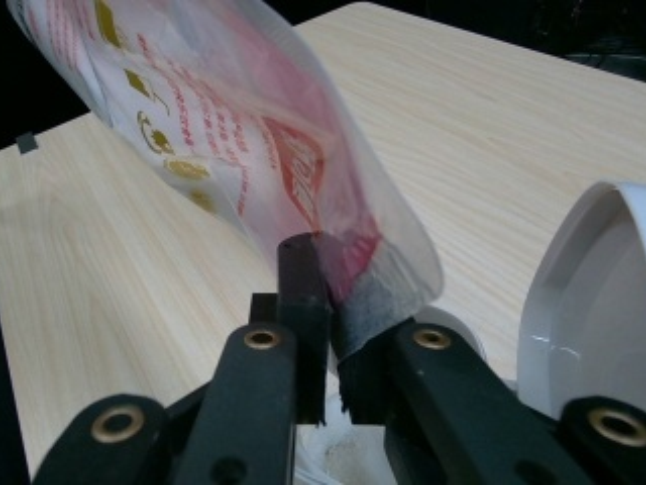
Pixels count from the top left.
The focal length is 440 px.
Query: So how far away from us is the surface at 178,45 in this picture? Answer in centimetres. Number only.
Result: 10.7
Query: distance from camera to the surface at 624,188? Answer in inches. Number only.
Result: 3.9
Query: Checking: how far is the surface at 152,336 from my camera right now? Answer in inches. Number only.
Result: 11.6
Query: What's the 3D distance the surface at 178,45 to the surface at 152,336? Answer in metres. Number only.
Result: 0.236
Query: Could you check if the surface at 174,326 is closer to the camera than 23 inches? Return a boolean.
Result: true
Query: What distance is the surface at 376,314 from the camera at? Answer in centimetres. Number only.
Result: 7.9
